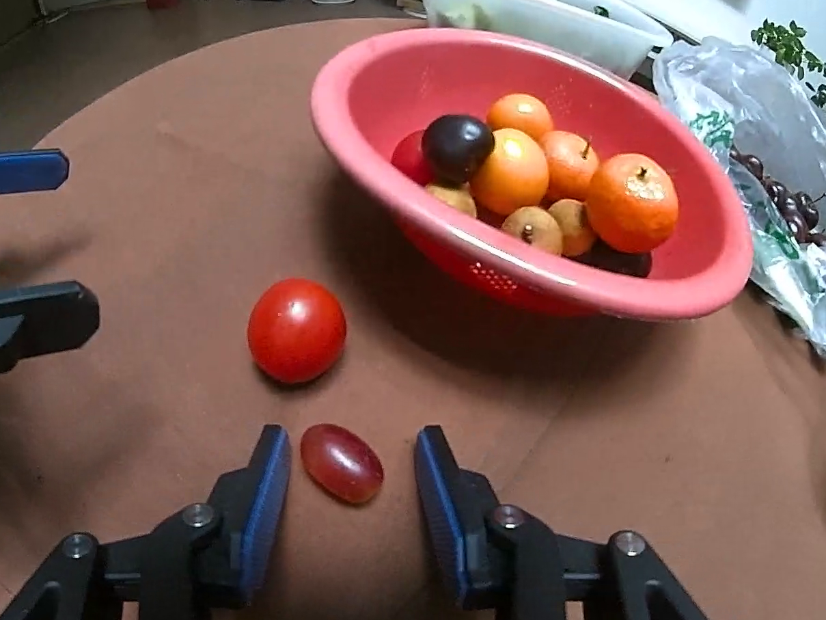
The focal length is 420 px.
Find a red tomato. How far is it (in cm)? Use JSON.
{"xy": [298, 322], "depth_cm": 11.9}
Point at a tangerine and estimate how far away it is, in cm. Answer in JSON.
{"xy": [521, 112], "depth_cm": 17.8}
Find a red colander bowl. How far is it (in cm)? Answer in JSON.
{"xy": [384, 87], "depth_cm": 17.0}
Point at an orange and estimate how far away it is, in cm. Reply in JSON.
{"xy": [631, 204], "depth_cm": 11.8}
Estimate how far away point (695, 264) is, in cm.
12.0
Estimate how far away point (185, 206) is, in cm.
20.0
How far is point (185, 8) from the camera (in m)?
1.993
